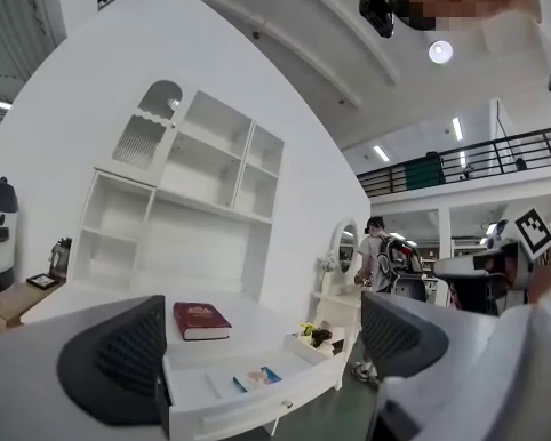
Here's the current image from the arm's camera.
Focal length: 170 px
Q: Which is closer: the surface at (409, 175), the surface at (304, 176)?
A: The nearer to the camera, of the surface at (409, 175) and the surface at (304, 176), is the surface at (304, 176).
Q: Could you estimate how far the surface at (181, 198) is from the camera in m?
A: The surface at (181, 198) sits 0.80 metres from the camera.
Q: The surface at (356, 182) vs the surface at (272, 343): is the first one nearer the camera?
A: No.
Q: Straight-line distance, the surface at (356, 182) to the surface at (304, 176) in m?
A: A string stretched from the surface at (356, 182) to the surface at (304, 176) would measure 1.09 metres.
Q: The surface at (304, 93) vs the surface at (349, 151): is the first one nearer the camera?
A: Yes.
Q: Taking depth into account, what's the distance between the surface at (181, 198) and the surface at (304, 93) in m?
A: The surface at (181, 198) and the surface at (304, 93) are 5.56 metres apart.
